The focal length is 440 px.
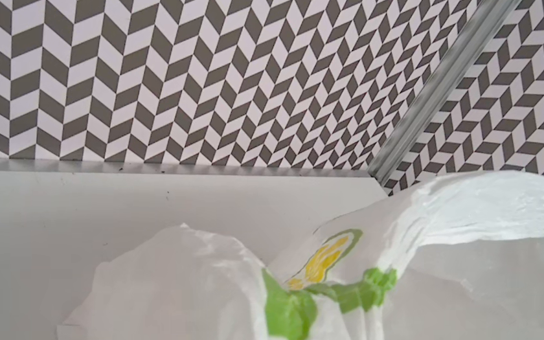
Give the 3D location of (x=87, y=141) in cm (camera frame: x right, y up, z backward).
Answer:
(-20.8, 2.7, -49.5)

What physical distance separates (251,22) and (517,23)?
0.41 m

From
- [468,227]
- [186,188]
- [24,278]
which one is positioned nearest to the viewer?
[468,227]

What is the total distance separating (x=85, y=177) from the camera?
1.525ft

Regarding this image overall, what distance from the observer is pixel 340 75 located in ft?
2.10

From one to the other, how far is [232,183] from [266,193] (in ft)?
0.17

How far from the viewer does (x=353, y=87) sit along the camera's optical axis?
0.67 m

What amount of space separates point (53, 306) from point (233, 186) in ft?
0.96

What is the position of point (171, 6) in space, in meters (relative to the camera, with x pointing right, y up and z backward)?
(-0.098, 0.143, -0.457)

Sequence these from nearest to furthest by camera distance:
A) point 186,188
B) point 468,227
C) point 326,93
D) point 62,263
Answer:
point 468,227, point 62,263, point 186,188, point 326,93

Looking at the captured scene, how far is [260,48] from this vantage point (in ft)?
1.78

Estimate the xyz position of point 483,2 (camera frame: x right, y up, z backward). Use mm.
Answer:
(298, 213, -691)

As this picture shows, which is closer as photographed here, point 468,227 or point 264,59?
point 468,227

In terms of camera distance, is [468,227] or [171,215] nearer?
[468,227]

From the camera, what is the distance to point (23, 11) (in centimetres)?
39.2

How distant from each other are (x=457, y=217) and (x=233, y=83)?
1.438 ft

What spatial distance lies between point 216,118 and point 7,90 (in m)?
0.24

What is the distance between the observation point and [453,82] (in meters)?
0.74

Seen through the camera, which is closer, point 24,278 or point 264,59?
point 24,278

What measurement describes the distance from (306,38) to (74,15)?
267mm

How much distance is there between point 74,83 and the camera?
45.0cm

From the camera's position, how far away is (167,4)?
0.45 m

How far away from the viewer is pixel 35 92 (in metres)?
0.44
